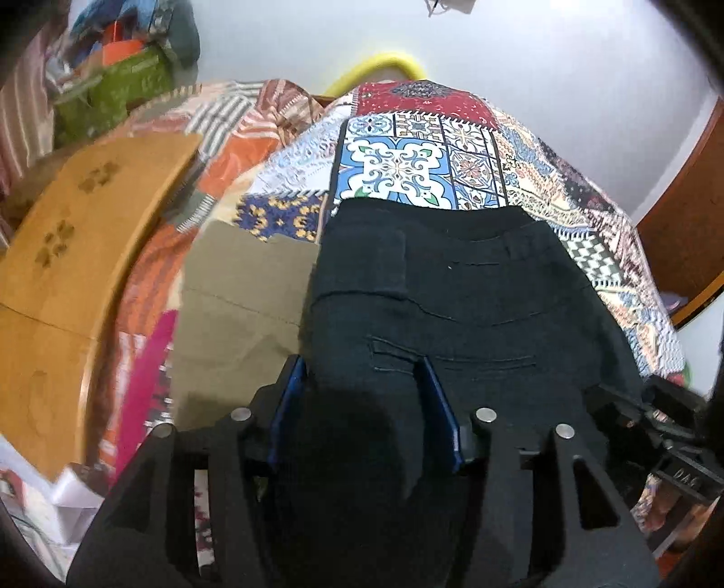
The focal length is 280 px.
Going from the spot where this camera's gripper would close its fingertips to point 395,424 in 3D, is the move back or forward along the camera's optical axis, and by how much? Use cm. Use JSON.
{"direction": "back", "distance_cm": 4.4}

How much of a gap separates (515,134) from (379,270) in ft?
1.446

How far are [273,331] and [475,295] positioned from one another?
0.110 meters

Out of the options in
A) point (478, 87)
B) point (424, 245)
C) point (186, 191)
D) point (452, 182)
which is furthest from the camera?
point (478, 87)

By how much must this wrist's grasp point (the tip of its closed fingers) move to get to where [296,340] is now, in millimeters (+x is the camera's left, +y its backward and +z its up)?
(34, -8, 10)

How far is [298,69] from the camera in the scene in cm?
85.3

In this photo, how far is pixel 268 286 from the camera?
0.153 m

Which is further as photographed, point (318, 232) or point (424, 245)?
point (318, 232)

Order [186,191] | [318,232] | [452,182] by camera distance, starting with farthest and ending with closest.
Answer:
[186,191] > [452,182] > [318,232]

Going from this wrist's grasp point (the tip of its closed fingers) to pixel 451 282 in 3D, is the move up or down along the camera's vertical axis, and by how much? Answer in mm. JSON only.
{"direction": "up", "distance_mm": 40}

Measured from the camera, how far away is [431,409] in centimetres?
8.8

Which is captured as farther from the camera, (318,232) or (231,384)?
(318,232)

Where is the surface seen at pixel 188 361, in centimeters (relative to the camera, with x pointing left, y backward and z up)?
(9.2, -12.2, -3.6)

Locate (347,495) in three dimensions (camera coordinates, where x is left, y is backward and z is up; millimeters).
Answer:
(5, -69, -63)

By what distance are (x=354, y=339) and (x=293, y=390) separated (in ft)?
0.104

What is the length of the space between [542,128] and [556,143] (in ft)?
0.474

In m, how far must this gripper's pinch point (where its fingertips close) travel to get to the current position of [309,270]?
0.068

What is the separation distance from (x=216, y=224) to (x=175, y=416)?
131 mm

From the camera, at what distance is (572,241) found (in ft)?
0.965

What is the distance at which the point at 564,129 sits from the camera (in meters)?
0.982

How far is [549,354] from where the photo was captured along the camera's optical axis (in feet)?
0.411

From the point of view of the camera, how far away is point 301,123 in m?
0.519

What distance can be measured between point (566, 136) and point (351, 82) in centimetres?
114.9

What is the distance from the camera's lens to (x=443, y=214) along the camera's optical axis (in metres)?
0.175

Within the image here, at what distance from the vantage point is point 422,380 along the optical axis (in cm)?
9.9

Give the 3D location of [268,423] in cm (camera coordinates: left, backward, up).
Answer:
(2.7, -7.0, -3.7)

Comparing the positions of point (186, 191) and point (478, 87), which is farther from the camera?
point (478, 87)
